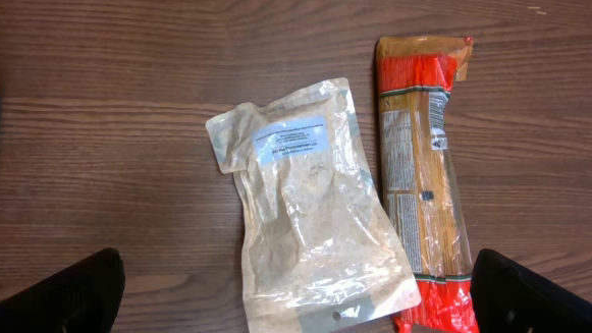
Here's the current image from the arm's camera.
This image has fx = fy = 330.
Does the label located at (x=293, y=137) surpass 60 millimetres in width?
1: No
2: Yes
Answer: 1: No
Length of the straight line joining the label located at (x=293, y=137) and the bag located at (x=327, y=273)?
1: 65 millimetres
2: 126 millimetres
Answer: 2: 126 millimetres
